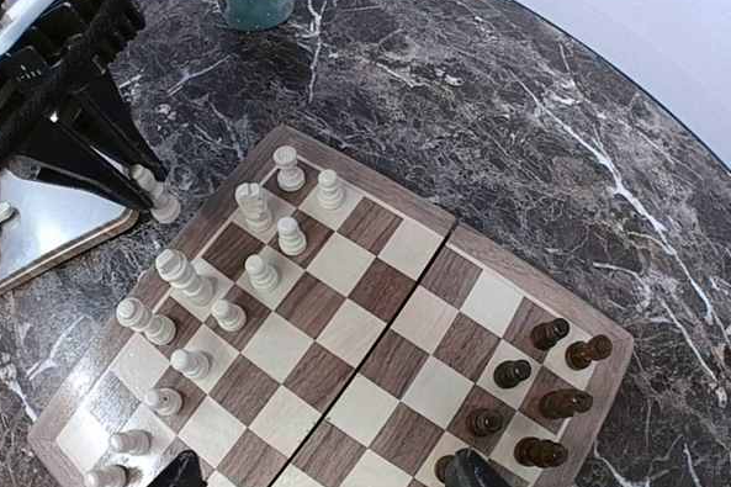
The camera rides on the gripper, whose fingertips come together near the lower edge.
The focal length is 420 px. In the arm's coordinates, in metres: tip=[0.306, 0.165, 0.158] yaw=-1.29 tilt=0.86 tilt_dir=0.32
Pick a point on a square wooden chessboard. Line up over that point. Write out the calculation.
Square wooden chessboard: pixel (324, 413)
Where the gripper would land: (338, 453)
Error right in the image ≈ -0.007 m
Error up in the image ≈ 0.022 m
Image right, in the arm's axes = (cos(yaw), sin(yaw)) = (cos(-1.29), sin(-1.29)) = (0.277, -0.961)
Image up, in the arm's axes = (-sin(yaw), cos(yaw)) = (0.961, 0.277)
Move = error right × image right + error up × image up = -0.007 × (0.277, -0.961) + 0.022 × (0.961, 0.277) = (0.019, 0.013) m
New position = tip + move = (0.306, 0.165) + (0.019, 0.013) = (0.325, 0.178) m
Distance to move = √(0.019² + 0.013²) = 0.023 m
Lined up to begin with (within 0.02 m)? 0.023 ≥ 0.02, so no
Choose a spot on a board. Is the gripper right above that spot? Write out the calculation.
Board: pixel (280, 370)
Where the gripper would land: (338, 453)
Error right in the image ≈ -0.032 m
Error up in the image ≈ 0.046 m
Image right, in the arm's axes = (cos(yaw), sin(yaw)) = (cos(-1.29), sin(-1.29)) = (0.277, -0.961)
Image up, in the arm's axes = (-sin(yaw), cos(yaw)) = (0.961, 0.277)
Move = error right × image right + error up × image up = -0.032 × (0.277, -0.961) + 0.046 × (0.961, 0.277) = (0.035, 0.043) m
New position = tip + move = (0.306, 0.165) + (0.035, 0.043) = (0.341, 0.208) m
Distance to move = √(0.035² + 0.043²) = 0.055 m
Lined up (within 0.02 m)? 0.055 ≥ 0.02, so no
